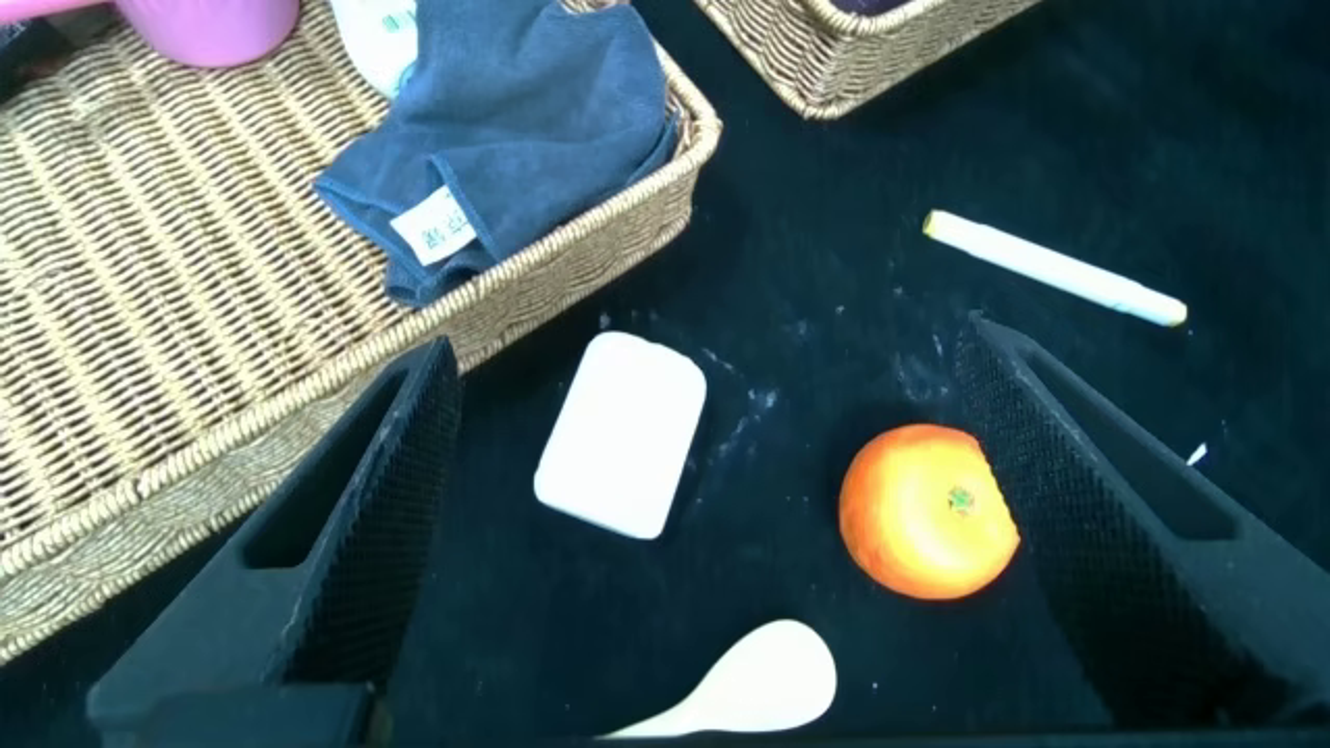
Measure the width of the white soap bar seen at (626, 426) from the image.
A. 2 inches
B. 4 inches
Answer:
A. 2 inches
What's the span of the white soap bar seen at (626, 426) along its longest direction?
A. 3 inches
B. 2 inches
Answer:
A. 3 inches
Estimate the real-world distance between the spoon seen at (763, 692) and the orange seen at (929, 537).
A. 4 inches
B. 2 inches
C. 10 inches
D. 6 inches
Answer:
A. 4 inches
the depth at the orange?
A. 5 inches
B. 2 inches
C. 11 inches
Answer:
C. 11 inches
